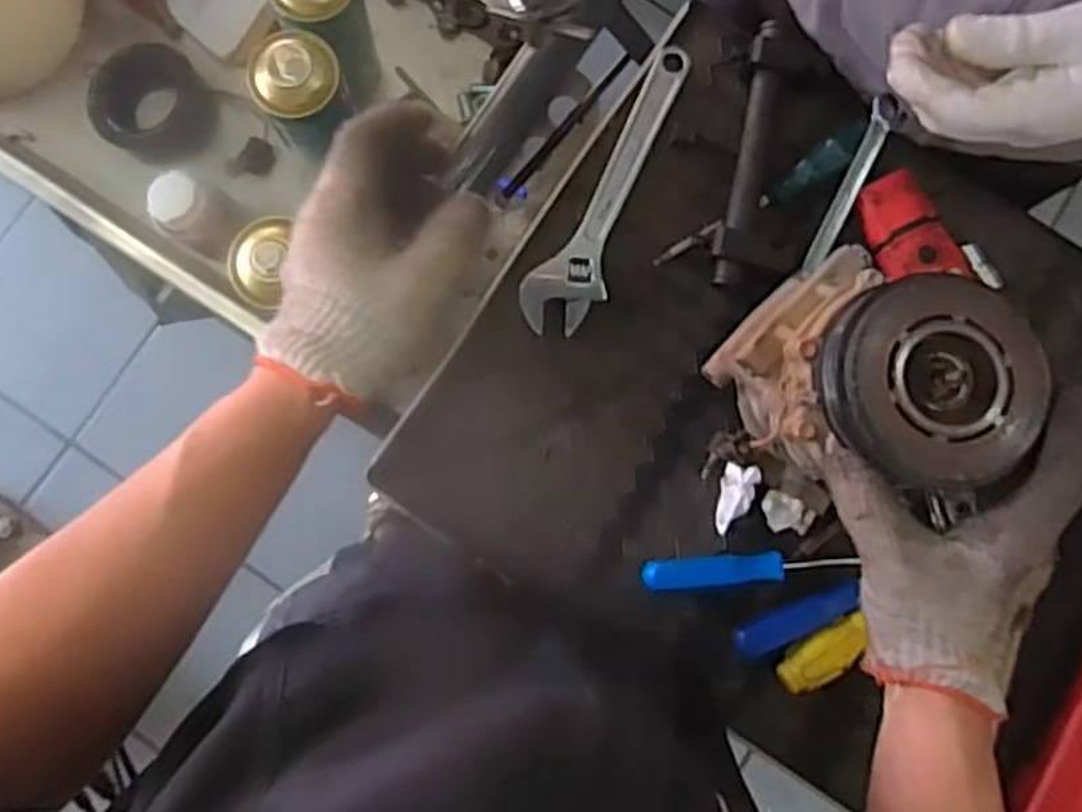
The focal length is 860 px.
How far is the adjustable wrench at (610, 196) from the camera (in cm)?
65.7
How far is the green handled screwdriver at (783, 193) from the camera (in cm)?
64.2
